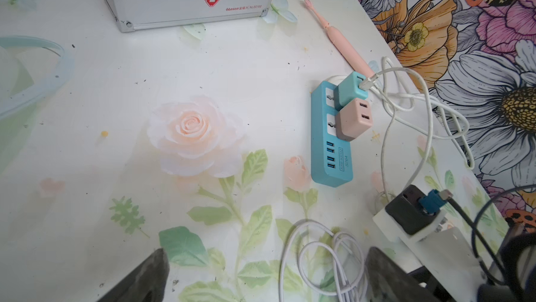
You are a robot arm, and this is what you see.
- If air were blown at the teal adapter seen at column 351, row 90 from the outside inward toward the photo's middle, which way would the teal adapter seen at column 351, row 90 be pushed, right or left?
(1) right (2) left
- 2
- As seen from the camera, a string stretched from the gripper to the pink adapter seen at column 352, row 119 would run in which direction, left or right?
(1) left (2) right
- 2
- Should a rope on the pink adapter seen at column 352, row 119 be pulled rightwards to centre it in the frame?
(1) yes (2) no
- 2
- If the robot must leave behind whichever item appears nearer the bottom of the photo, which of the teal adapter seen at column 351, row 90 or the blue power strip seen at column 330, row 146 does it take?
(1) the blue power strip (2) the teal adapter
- 2
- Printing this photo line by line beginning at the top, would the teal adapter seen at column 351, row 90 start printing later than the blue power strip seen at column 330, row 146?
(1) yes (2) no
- 2
